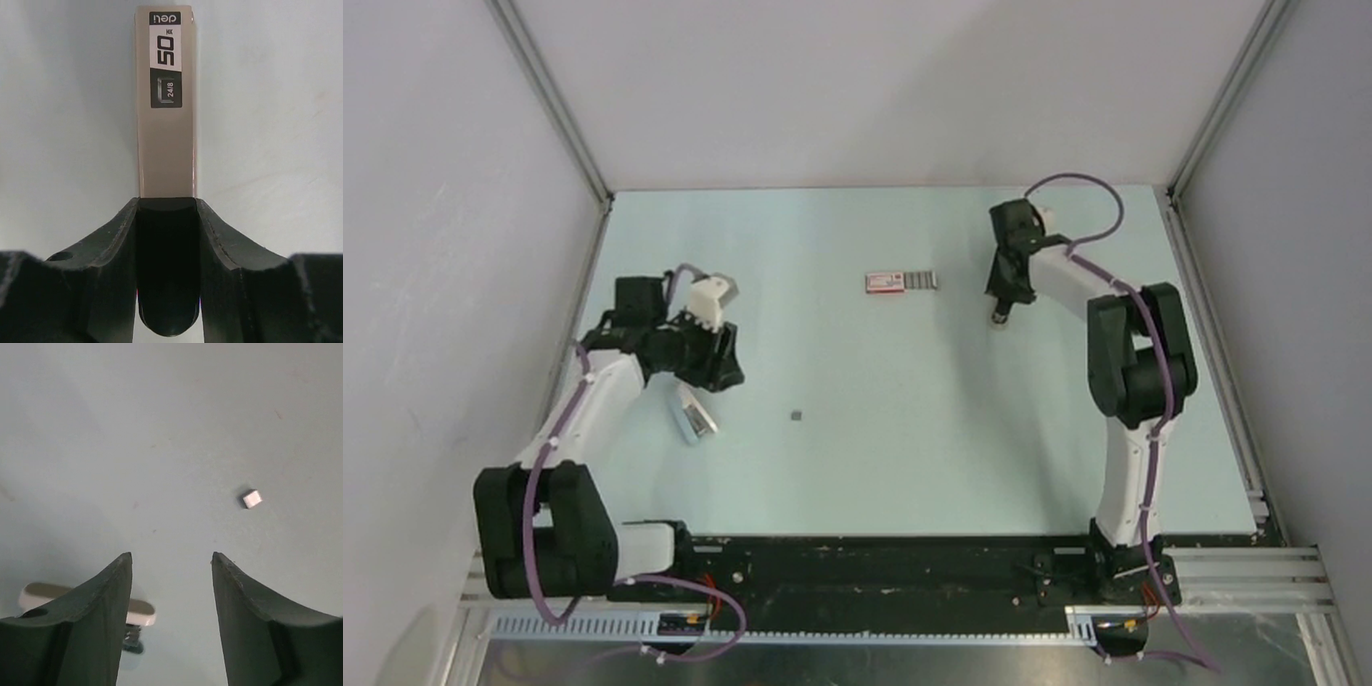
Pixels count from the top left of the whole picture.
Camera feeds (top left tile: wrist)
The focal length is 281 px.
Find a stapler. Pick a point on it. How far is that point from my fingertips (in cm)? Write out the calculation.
Where the fingertips would meet: at (168, 205), depth ≈ 14.9 cm
Stapler: at (166, 128), depth ≈ 11.8 cm
Forward = object depth − fingertip depth = 11.8 − 14.9 = -3.1 cm
Right of the fingertips ≈ -0.1 cm
Down from the fingertips ≈ -3.6 cm
Straight-line distance = √(forward² + right² + down²) = √((-3.1)² + (-0.1)² + (-3.6)²) = 4.8 cm
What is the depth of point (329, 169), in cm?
16.1
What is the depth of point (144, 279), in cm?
12.1
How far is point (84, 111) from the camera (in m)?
0.161
